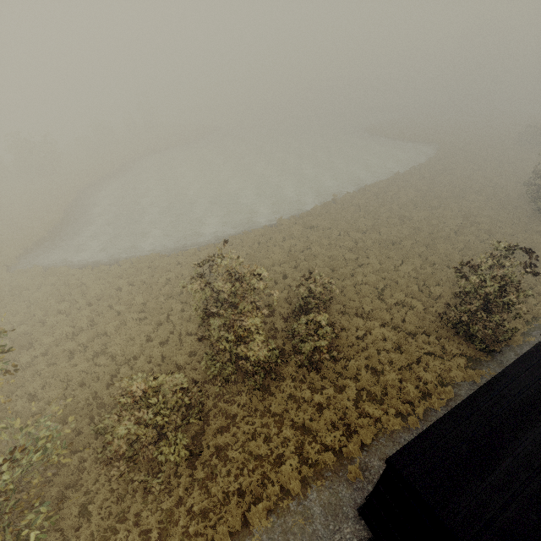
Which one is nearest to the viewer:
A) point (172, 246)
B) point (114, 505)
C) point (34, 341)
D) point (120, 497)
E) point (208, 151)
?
point (114, 505)

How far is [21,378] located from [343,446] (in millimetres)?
14203

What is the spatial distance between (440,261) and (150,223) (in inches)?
957

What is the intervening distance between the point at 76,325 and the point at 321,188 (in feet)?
85.7

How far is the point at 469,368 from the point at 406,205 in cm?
1652

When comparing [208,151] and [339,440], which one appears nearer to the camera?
[339,440]

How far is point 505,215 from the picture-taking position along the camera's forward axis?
22.2 m

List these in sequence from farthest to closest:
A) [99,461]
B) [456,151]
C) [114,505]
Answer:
[456,151]
[99,461]
[114,505]

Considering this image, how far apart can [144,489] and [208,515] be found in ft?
7.73

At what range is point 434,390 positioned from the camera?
35.5 ft

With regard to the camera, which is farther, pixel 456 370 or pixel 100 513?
pixel 456 370

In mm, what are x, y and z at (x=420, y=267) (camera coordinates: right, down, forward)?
(9932, -196, 17906)

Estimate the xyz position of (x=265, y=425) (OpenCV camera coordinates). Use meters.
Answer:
(-0.21, 6.02, 10.49)

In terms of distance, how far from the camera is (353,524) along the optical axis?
25.2 ft

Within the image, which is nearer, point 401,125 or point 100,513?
point 100,513

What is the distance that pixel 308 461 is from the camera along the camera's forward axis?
935cm
